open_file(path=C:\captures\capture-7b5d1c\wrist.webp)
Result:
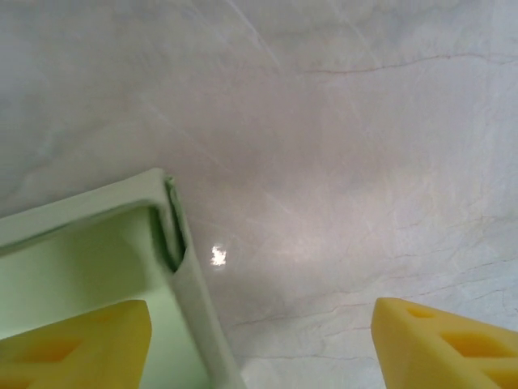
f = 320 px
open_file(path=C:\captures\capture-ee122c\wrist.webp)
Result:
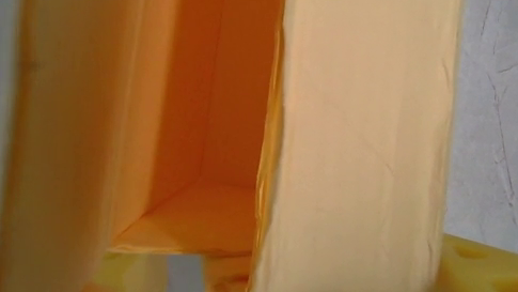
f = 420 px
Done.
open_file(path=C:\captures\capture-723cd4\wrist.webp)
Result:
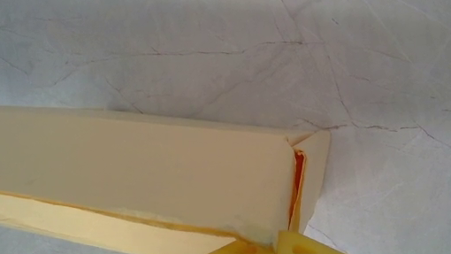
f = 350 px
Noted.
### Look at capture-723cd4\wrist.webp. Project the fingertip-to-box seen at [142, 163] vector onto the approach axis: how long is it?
Counting only the direction the gripper points, the box seen at [142, 163] is ahead of the jaw tips by 0.6 inches.

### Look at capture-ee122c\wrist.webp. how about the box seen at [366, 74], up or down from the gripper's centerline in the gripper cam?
To point right at the box seen at [366, 74], the image-frame shift for the gripper is up.

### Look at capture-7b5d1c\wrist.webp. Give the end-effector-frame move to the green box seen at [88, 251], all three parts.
Reaching the green box seen at [88, 251] means the fingers travel 1.9 inches left, 0.8 inches up and 0.1 inches forward.

